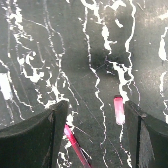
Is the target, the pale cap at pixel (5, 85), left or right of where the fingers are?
Left
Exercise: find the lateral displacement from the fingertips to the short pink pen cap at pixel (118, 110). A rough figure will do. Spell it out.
Right three centimetres
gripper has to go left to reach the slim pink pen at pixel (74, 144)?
Yes
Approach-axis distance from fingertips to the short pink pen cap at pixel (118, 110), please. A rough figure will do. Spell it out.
Three centimetres
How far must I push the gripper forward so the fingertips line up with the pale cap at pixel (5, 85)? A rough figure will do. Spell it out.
Seven centimetres
